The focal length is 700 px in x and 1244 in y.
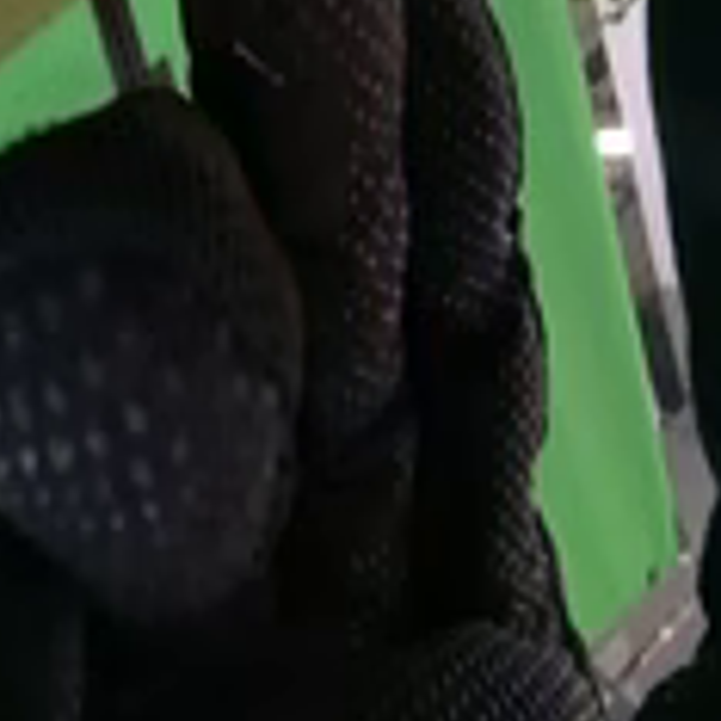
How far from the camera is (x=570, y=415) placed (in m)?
1.481

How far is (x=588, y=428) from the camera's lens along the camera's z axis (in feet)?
4.908

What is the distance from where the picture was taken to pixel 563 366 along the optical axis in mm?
1460

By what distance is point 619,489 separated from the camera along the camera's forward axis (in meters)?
1.535

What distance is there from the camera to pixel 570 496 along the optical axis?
1510 millimetres

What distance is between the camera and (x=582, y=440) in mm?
1496

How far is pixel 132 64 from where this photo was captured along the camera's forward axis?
0.401 m
